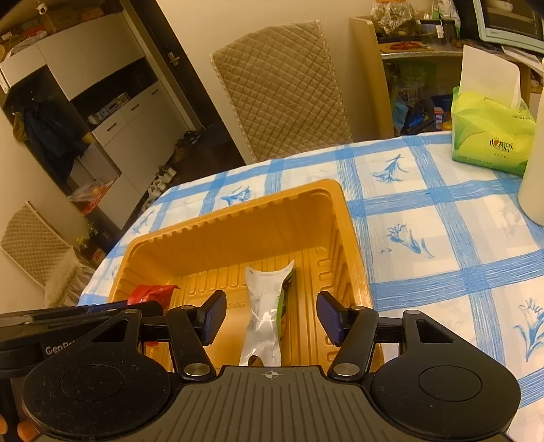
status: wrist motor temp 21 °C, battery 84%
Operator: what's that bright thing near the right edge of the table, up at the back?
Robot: It's a green and yellow plastic pack with white tissue sticking out of the top.
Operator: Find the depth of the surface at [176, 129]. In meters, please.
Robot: 2.648
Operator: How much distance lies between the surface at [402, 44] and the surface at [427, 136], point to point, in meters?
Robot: 0.501
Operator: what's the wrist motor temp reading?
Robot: The wrist motor temp is 21 °C.
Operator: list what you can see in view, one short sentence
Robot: I can see an orange tray with a white wrapper and a red wrapper in it, a blue and white checked tablecloth, a green tissue pack, quilted chairs, cabinets and the black gripper.
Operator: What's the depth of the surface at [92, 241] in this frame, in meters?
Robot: 1.835
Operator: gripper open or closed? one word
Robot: Open
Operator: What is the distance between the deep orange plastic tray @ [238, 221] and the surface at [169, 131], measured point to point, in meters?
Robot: 2.775
